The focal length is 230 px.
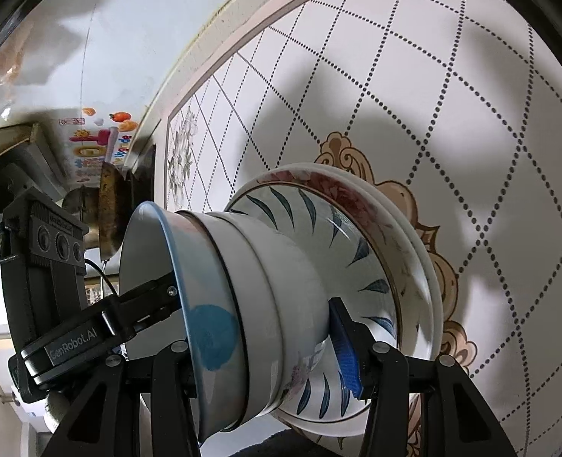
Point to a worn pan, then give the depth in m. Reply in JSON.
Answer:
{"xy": [110, 208], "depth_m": 0.470}

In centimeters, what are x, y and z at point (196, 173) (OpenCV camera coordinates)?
(-12.7, -8.4, 33.2)

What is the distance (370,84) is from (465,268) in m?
0.138

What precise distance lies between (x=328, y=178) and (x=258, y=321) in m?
0.082

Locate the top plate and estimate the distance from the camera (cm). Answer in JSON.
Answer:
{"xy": [371, 257], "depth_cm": 11.2}

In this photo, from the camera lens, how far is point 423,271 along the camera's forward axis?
88 millimetres

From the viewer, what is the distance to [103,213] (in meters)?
0.451

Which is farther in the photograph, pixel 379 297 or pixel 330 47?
pixel 330 47

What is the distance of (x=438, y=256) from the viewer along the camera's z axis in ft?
0.376

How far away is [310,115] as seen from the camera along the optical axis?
17.8cm

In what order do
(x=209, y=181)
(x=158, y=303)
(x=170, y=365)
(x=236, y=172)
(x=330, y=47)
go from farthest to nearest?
(x=209, y=181) → (x=236, y=172) → (x=330, y=47) → (x=158, y=303) → (x=170, y=365)

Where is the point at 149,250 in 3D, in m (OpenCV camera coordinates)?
(-0.081, 0.013, 0.127)

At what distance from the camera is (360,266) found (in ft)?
0.401

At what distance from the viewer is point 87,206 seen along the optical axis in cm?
68.6

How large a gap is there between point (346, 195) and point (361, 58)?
123mm

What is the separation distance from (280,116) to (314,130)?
4.6cm

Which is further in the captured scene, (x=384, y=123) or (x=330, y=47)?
(x=330, y=47)

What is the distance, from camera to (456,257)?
0.348 ft

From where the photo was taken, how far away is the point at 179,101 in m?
0.405

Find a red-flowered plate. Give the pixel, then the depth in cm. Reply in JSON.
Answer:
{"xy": [340, 191], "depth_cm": 11.6}
